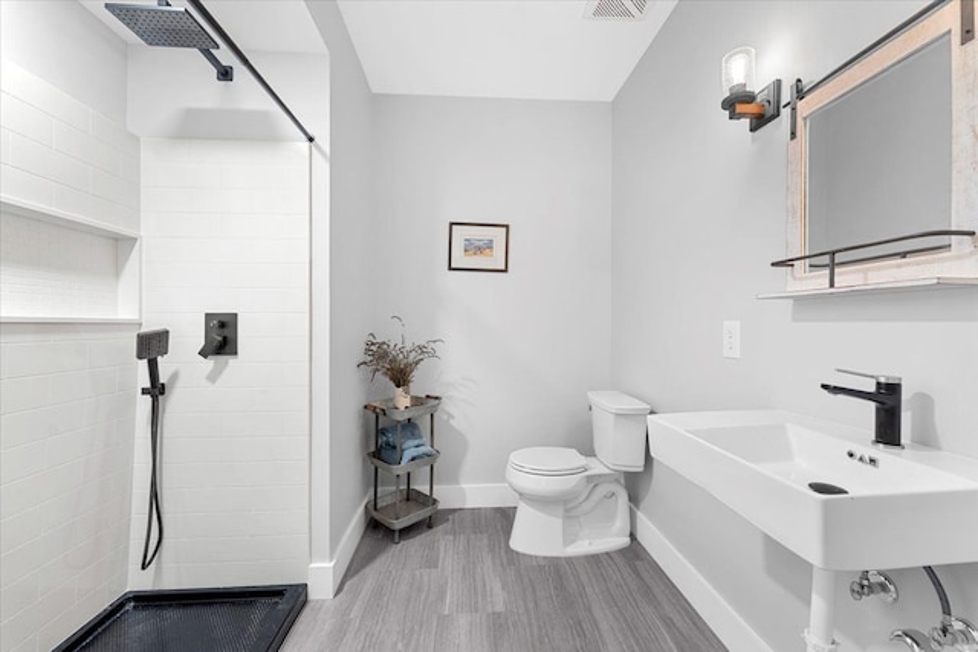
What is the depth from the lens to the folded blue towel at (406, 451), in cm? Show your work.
Opposite edges: (374, 457), (433, 448)
Actual size across the line of sight ≈ 31.8 cm
Size in the image = sqrt((433 - 374)^2 + (457 - 448)^2) = 60 px
Focal length ≈ 420 px
Depth = focal length * actual size / size in the image = 420 * 31.8 / 60 = 222.6 cm
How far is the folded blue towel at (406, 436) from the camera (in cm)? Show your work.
Opposite edges: (379, 434), (422, 433)
Actual size across the line of sight ≈ 23.5 cm
Size in the image = sqrt((422 - 379)^2 + (434 - 433)^2) = 43 px
Depth = focal length * actual size / size in the image = 420 * 23.5 / 43 = 229.5 cm
